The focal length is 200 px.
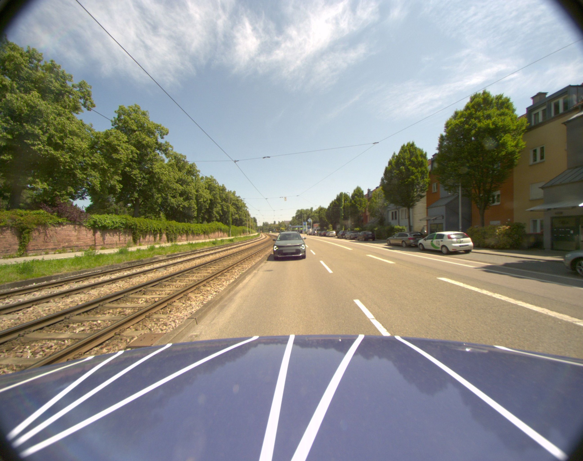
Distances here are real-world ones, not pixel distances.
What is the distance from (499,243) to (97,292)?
2157 cm

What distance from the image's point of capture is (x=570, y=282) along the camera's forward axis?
22.5 feet

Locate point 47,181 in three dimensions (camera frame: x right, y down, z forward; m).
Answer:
(-16.65, -3.46, 13.91)

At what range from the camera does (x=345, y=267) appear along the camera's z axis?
9.05 m

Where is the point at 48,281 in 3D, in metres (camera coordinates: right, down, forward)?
(-8.04, 1.60, 6.73)

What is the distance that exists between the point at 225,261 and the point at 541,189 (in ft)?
65.7

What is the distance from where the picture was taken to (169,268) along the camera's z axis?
9.53m

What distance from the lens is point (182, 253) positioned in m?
14.9

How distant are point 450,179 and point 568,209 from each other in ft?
21.9

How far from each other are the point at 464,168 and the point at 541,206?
5.04m

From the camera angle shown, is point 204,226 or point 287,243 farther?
point 204,226

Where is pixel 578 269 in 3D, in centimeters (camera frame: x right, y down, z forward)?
(1003, 127, 718)

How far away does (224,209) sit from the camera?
59.9m

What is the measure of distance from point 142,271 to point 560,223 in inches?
930

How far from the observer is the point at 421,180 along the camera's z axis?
24.6 meters

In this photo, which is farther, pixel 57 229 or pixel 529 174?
pixel 529 174

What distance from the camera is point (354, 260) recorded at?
11.0 m

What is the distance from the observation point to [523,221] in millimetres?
16310

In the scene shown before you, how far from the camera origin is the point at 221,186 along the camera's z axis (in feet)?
166

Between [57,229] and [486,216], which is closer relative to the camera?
[57,229]

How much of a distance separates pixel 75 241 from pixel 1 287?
36.9ft

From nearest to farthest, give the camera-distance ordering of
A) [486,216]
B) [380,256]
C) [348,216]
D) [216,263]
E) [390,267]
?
[390,267] → [216,263] → [380,256] → [486,216] → [348,216]

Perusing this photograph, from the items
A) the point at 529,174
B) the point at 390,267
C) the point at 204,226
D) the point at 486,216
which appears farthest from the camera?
the point at 204,226
